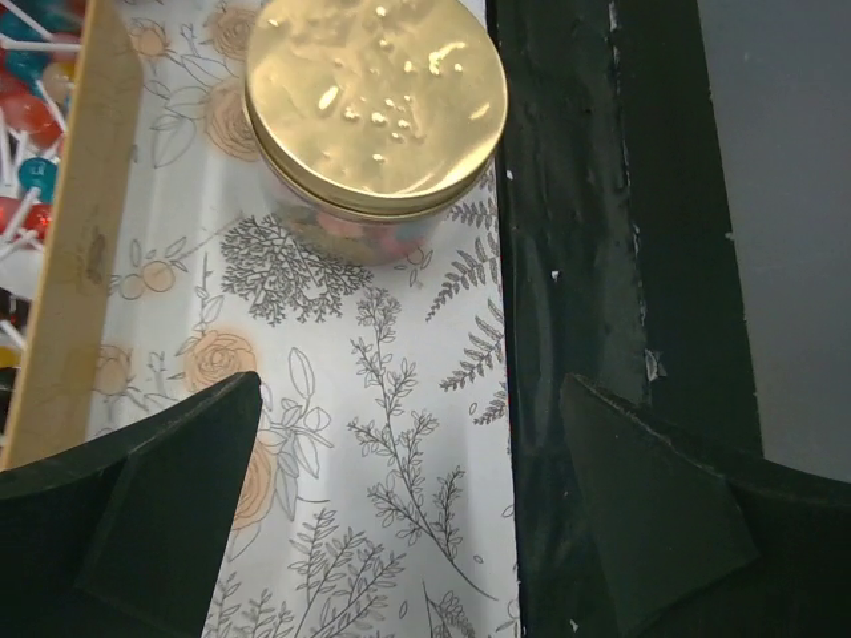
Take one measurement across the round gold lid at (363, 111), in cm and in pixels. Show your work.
Real size: about 8.0 cm
Opposite edges: (246, 111), (505, 111)
Size in the image = 505 - 246 = 259 px
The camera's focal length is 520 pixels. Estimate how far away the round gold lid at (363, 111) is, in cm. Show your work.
Distance = focal length * real size / size in the image = 520 * 8.0 / 259 = 16.1 cm
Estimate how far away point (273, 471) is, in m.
0.19
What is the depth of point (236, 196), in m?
0.21
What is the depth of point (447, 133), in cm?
16.1
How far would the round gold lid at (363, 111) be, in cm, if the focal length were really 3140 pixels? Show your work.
Distance = focal length * real size / size in the image = 3140 * 8.0 / 259 = 97.0 cm
